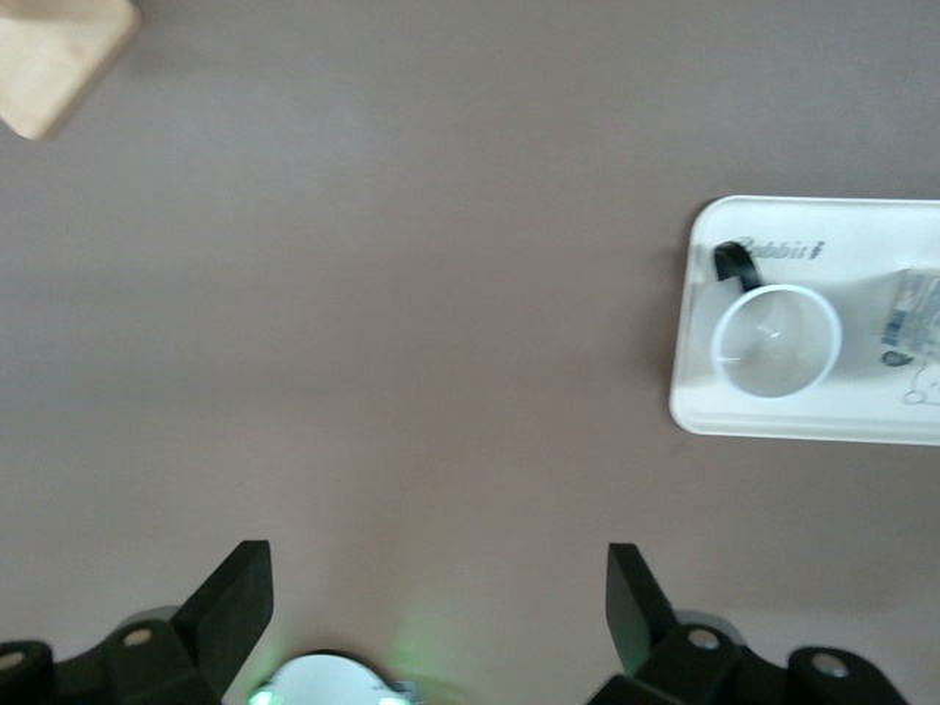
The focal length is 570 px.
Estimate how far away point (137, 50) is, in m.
0.49
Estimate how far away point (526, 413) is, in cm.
56.2
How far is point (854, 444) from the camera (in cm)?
54.6
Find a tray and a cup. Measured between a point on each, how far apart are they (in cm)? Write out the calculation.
Tray: at (846, 248), depth ≈ 49.3 cm
Cup: at (768, 337), depth ≈ 51.9 cm
Difference across the image ≈ 9.4 cm
Depth difference = 51.9 − 49.3 = 2.6 cm
Total distance = √(difference across the image² + depth difference²) = √(9.4² + 2.6²) = 9.8 cm
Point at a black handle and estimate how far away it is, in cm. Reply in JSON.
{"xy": [732, 260], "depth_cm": 44.6}
